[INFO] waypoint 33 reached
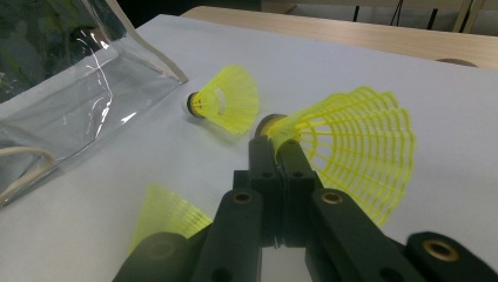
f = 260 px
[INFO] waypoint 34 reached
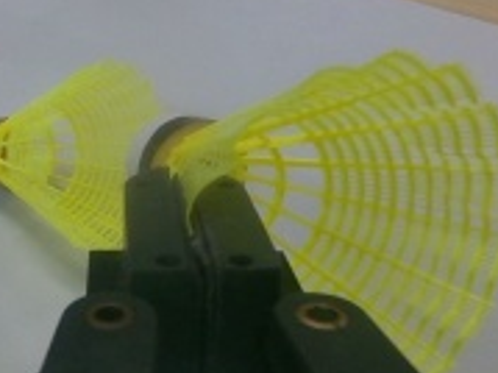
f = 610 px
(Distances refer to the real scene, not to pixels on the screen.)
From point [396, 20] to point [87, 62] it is 14.4 centimeters.
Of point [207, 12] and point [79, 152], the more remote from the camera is point [207, 12].
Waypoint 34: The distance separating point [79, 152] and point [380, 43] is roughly 14.7 centimeters.
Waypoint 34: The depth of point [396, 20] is 29.3 centimeters.
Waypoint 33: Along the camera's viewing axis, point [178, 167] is 23.9 centimeters out.
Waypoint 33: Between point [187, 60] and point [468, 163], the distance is 34.9 centimeters.
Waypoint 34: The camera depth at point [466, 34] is 28.5 centimeters.
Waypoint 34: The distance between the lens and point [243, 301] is 7.9 centimeters.
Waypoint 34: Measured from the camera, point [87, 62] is 28.2 centimeters away.
